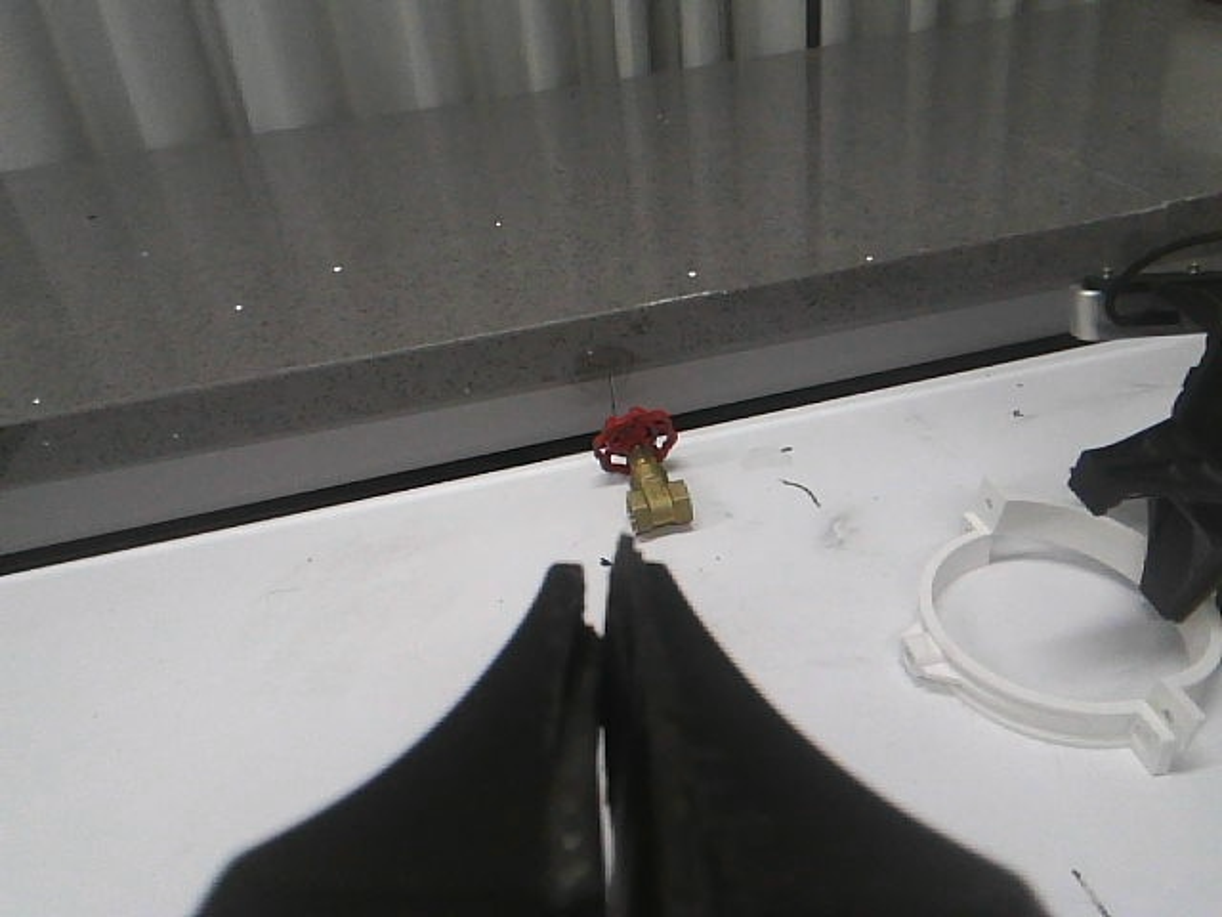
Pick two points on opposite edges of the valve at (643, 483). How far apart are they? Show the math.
True size: about 7.2 cm
Edges: (629, 412), (653, 528)
Size in pixels = sqrt((653 - 629)^2 + (528 - 412)^2) = 118 px
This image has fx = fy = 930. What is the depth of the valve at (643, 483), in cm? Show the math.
Distance = focal length * true size / size in pixels = 930 * 7.2 / 118 = 56.7 cm
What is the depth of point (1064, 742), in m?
0.38
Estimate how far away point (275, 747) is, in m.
0.43
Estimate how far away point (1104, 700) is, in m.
0.40
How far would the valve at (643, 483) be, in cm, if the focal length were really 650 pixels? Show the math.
Distance = focal length * true size / size in pixels = 650 * 7.2 / 118 = 39.7 cm
